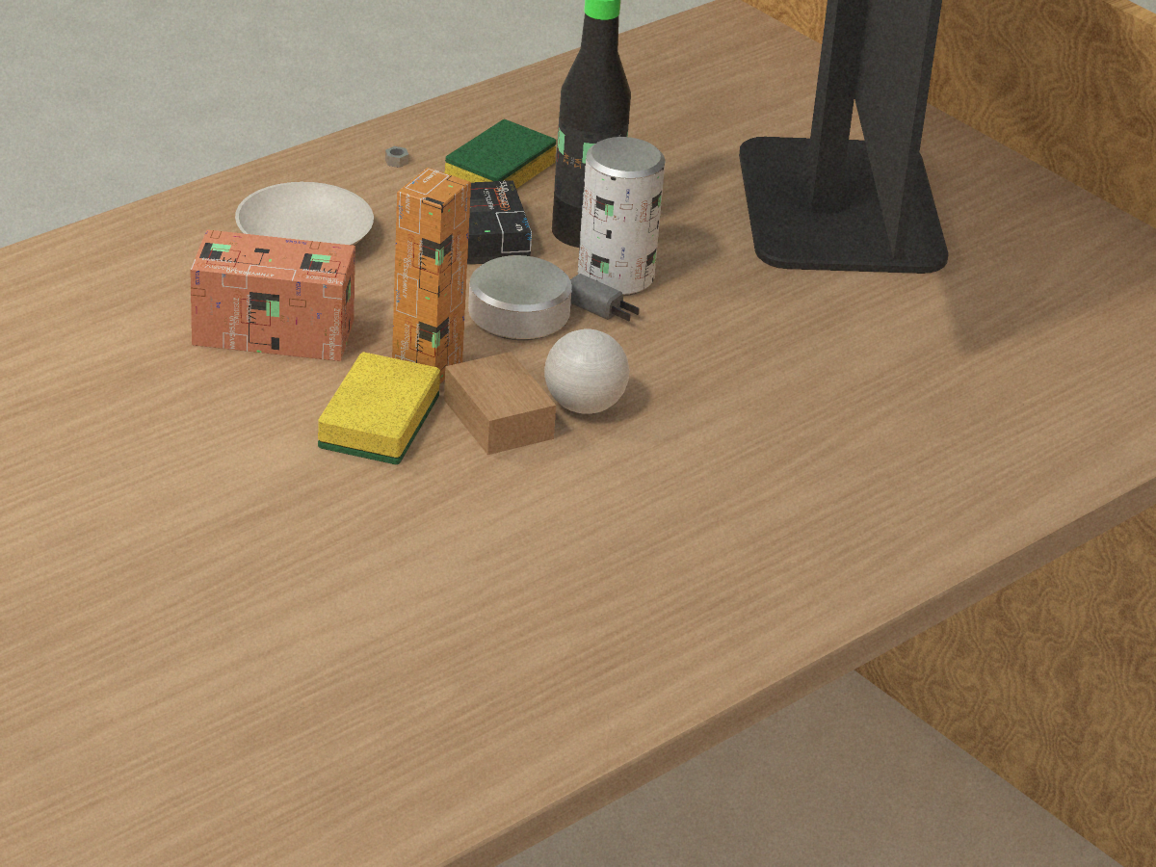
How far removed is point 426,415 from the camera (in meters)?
2.25

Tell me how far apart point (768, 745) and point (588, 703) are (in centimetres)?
106.3

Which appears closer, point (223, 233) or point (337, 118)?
point (223, 233)

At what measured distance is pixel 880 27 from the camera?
7.724ft

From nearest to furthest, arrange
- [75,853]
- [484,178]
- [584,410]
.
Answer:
[75,853] → [584,410] → [484,178]

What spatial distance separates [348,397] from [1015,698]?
100.1 centimetres

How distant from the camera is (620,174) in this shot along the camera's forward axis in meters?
2.35

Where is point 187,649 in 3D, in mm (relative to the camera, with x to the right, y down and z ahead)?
(-275, 152, 2001)

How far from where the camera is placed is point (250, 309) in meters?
2.29

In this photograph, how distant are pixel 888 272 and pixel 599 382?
36.7 cm

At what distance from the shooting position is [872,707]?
307.6 cm

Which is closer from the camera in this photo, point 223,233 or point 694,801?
point 223,233

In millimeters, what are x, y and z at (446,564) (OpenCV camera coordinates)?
(-97, 96, 2100)

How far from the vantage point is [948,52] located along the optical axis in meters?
2.69

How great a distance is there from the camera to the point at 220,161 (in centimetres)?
394.5

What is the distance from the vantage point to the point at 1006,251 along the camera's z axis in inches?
99.07

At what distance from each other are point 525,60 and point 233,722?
2.43 meters
